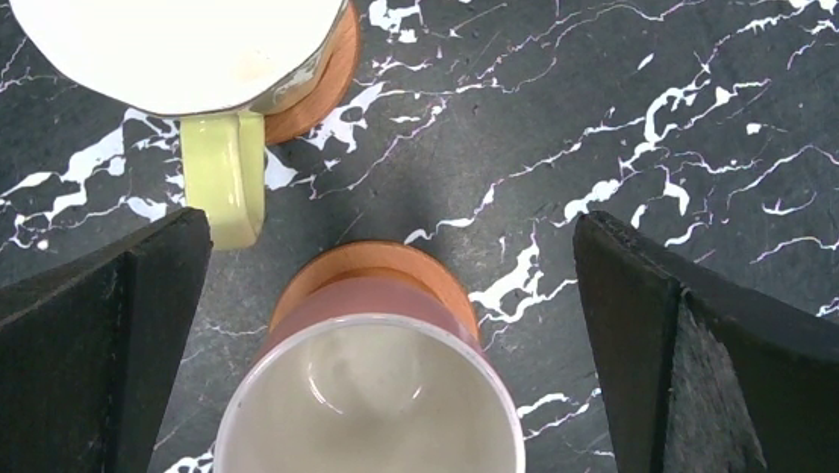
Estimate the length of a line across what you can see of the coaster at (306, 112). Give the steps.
Actual size ≈ 5.7 cm
Edge pixels: (278, 143), (359, 31)
Size in the image = √((359 - 278)² + (143 - 31)²) = 138 px
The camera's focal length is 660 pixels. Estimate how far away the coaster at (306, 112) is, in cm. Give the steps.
Depth = focal length · actual size / size in the image = 660 · 5.7 / 138 = 27.3 cm
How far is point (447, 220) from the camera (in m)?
0.284
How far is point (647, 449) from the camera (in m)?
0.104
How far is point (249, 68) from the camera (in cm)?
16.3
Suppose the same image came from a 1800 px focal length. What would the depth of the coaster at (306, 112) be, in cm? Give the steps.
Depth = focal length · actual size / size in the image = 1800 · 5.7 / 138 = 74.3 cm
